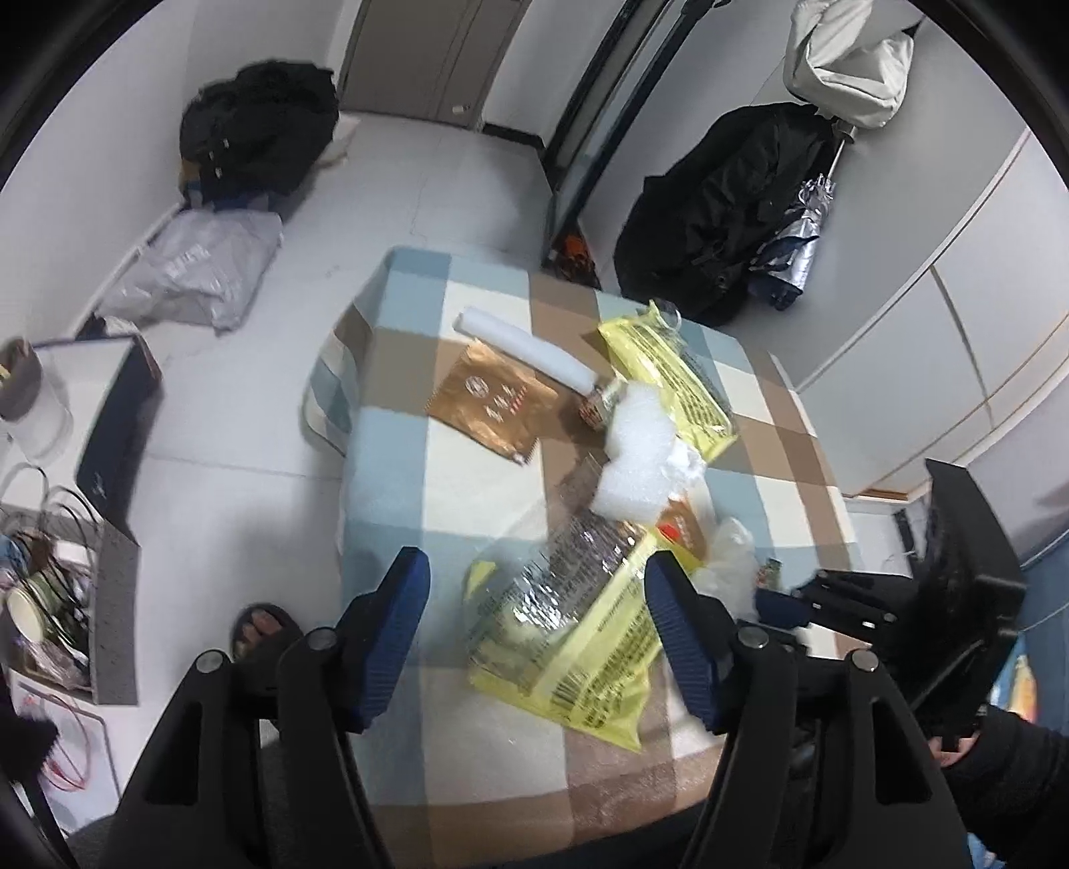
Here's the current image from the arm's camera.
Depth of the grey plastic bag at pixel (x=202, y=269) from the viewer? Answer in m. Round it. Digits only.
0.51
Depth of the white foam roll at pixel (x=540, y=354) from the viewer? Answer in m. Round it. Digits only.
0.25
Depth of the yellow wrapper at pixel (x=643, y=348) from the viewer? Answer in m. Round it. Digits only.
0.28
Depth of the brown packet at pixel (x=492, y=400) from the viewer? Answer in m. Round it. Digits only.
0.22
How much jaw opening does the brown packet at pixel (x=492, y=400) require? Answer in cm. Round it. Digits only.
6
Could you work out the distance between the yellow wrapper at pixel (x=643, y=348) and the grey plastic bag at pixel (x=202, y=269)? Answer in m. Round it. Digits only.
0.78
